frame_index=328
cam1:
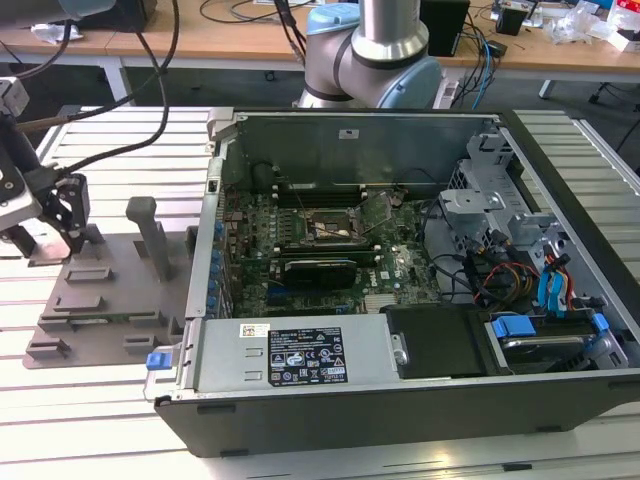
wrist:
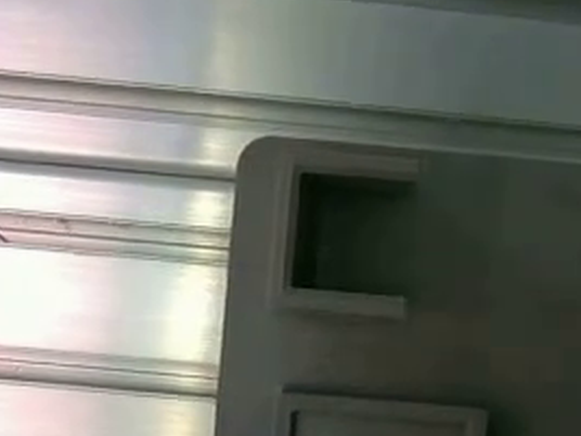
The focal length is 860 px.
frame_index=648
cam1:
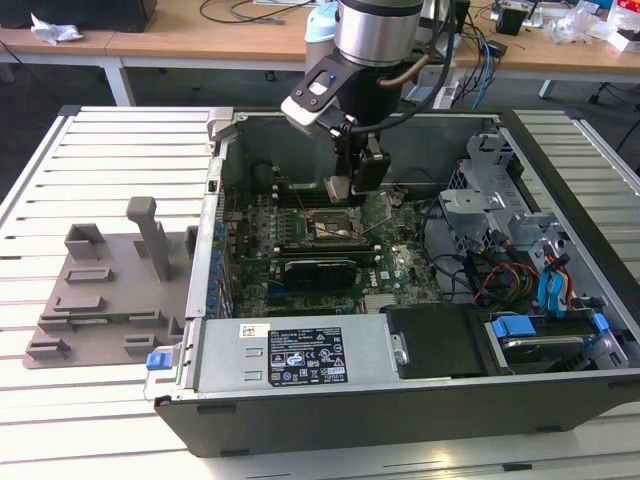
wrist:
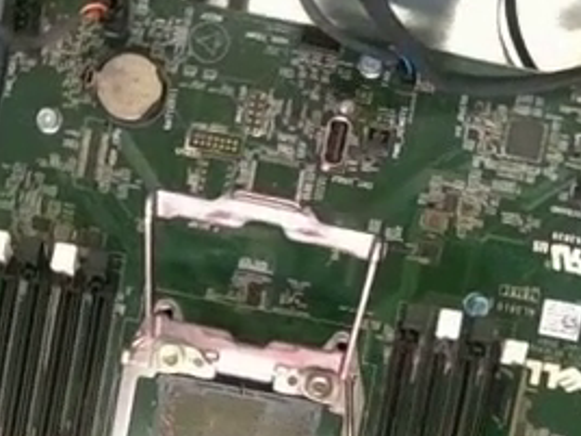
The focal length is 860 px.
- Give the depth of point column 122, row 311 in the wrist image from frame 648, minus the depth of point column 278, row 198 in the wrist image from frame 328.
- 0.062 meters.
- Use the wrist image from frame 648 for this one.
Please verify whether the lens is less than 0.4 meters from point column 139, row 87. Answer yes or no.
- Yes.
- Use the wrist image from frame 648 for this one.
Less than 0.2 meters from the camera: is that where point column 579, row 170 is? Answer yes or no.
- No.
